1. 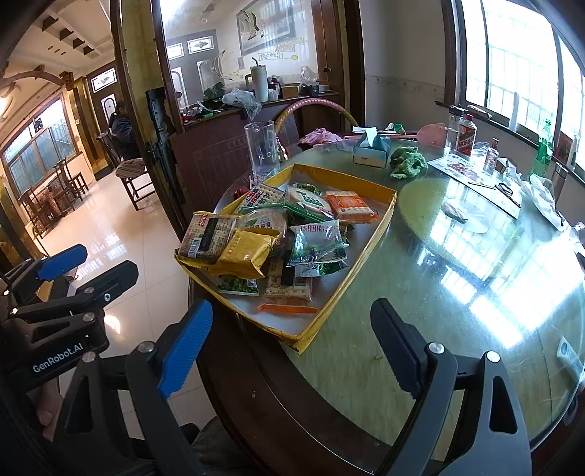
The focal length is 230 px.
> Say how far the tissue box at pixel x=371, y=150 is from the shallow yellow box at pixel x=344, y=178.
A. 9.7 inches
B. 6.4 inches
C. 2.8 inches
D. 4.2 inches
B
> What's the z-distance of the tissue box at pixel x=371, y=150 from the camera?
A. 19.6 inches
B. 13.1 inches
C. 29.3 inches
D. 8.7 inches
A
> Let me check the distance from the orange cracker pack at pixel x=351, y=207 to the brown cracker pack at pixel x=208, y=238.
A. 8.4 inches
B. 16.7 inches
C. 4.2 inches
A
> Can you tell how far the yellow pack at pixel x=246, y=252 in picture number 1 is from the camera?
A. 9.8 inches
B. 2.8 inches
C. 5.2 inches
A
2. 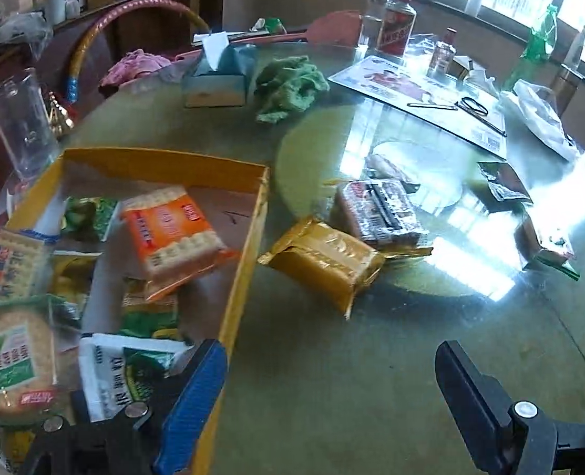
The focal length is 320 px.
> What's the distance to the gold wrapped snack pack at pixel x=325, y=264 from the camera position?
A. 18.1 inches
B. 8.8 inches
B
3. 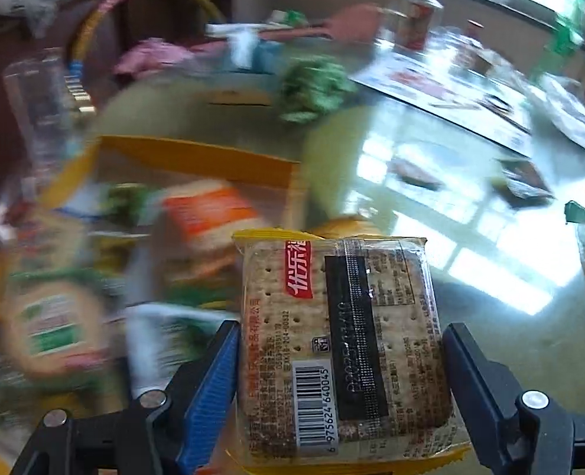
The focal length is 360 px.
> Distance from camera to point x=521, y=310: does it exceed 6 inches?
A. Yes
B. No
A
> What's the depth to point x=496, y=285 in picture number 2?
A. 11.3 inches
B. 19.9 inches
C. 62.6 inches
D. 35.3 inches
A
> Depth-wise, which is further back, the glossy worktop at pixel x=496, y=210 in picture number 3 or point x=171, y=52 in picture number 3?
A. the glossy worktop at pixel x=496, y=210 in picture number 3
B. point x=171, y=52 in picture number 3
B
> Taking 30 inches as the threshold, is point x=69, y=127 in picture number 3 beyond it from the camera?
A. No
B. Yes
A
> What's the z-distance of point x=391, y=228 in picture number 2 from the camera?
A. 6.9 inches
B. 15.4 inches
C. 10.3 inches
C
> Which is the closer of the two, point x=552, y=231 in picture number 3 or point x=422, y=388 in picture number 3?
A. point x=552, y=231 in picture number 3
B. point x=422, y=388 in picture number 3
B
